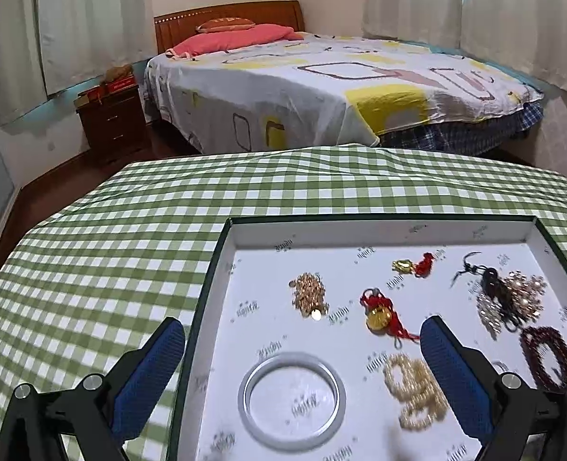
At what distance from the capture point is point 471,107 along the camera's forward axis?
64.5 cm

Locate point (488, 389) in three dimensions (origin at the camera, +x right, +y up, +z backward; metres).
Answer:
(0.057, -0.045, -0.057)

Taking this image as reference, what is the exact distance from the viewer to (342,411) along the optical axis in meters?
0.156

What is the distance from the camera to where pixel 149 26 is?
1588 mm

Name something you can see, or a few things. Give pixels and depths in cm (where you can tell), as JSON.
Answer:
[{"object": "dark red bead bracelet", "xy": [549, 358]}, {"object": "dark nightstand", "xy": [114, 124], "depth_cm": 165.7}, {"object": "pale bead strand", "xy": [414, 391]}, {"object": "bed", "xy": [341, 86], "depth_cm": 50.0}, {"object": "red-cord gold charm", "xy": [380, 315]}, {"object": "gold chain", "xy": [310, 296]}]

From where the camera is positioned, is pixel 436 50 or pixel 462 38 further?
pixel 436 50

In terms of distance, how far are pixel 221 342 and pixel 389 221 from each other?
17.7 centimetres

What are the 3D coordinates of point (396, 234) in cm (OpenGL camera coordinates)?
(10.6, -0.3, -25.9)

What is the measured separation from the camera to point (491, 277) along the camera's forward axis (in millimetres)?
206

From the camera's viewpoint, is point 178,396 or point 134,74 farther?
point 134,74

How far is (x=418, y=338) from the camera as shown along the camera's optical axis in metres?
0.188

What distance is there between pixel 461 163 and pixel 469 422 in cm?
47.8

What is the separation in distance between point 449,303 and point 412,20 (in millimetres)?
1927

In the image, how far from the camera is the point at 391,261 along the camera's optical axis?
0.250 meters

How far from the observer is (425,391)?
0.499 ft

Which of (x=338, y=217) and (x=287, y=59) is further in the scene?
(x=287, y=59)

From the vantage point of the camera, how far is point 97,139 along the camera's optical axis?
1.631m

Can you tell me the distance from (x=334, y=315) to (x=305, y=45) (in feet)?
5.080
